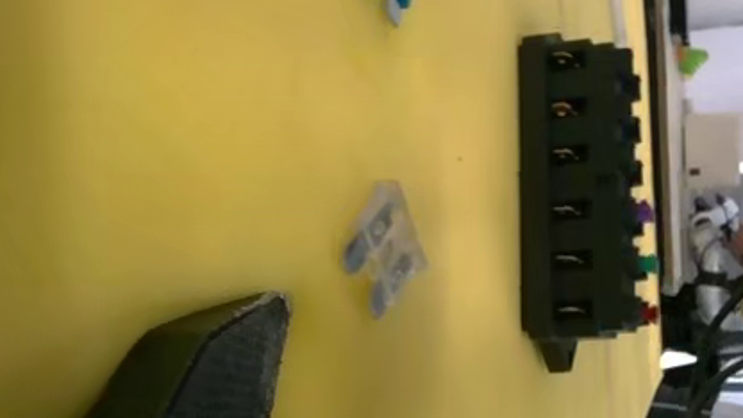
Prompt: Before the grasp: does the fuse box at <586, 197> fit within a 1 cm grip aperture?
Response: No.

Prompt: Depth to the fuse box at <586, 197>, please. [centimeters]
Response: Roughly 21.2 cm.

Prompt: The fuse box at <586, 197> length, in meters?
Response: Roughly 0.093 m.

